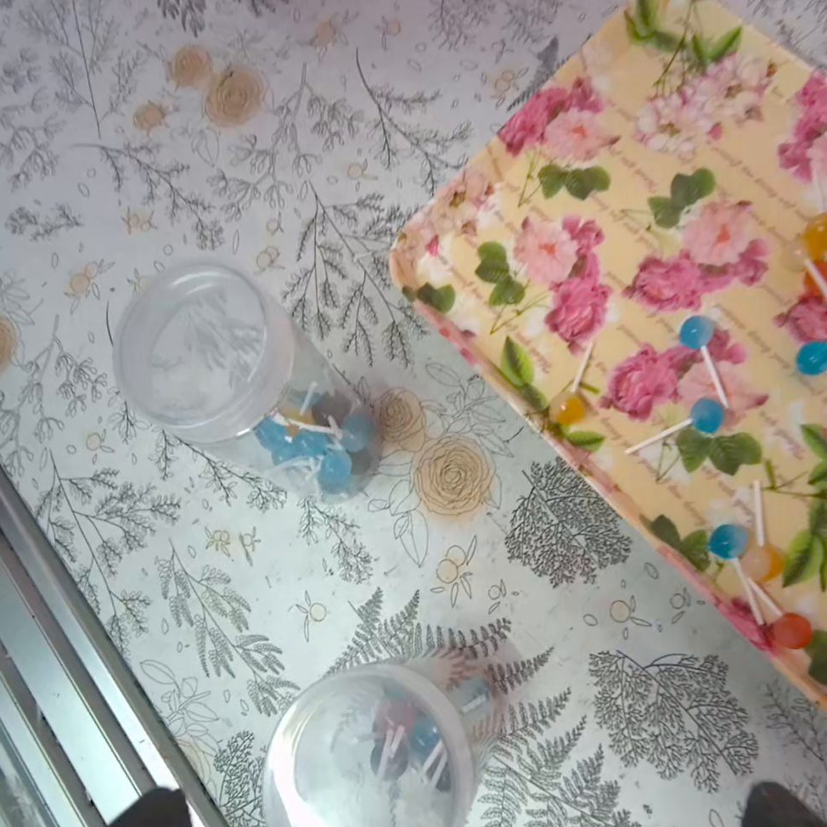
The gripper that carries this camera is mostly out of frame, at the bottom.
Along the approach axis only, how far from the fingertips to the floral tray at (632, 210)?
26.0 centimetres in the pointing direction.
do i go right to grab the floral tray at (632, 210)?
Yes
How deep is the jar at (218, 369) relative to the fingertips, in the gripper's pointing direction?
11.3 centimetres more.
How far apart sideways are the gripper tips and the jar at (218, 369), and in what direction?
Roughly 7.7 centimetres left.
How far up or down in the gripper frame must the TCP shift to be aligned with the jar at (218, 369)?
It's 4.2 centimetres up.
